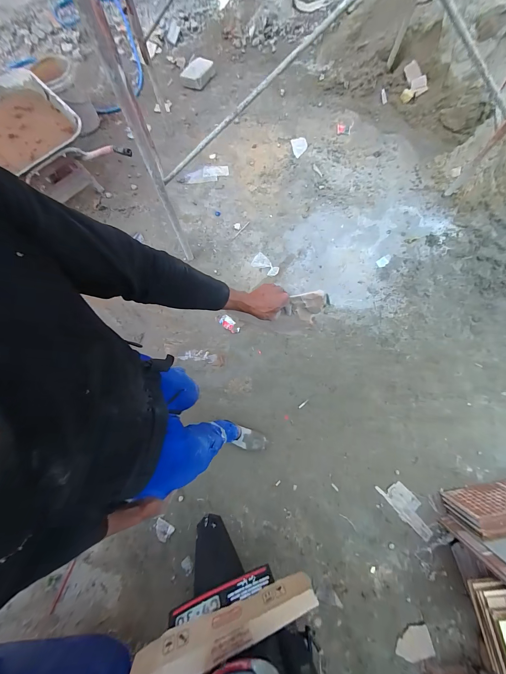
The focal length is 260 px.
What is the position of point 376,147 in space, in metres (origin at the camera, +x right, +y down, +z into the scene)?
(1.022, -1.574, 2.159)

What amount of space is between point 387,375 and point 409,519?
2.383ft

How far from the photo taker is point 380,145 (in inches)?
85.35

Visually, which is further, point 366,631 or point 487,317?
point 487,317

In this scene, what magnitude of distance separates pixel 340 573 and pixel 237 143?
9.844ft

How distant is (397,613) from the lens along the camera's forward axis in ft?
3.935

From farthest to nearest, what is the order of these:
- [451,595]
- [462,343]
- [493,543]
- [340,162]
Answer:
[340,162] → [462,343] → [451,595] → [493,543]

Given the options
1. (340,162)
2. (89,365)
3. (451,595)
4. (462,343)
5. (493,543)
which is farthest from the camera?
(340,162)

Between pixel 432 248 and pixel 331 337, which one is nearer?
pixel 331 337

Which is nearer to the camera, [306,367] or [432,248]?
[306,367]

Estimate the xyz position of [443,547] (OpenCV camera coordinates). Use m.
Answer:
(0.936, 1.036, 1.279)

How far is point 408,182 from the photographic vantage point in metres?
2.067

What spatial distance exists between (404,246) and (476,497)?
60.54 inches

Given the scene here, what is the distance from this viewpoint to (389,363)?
1.558 metres

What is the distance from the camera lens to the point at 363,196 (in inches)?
79.53

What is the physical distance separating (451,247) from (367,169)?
91.5cm

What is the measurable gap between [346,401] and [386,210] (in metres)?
1.483

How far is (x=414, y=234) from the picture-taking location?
1.885 meters

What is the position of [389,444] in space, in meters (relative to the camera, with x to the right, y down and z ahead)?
(0.745, 0.588, 1.427)

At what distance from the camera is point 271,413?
1.462m

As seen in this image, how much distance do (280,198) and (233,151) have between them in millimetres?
672

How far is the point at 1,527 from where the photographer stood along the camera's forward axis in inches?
7.05

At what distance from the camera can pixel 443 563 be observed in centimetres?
127.0
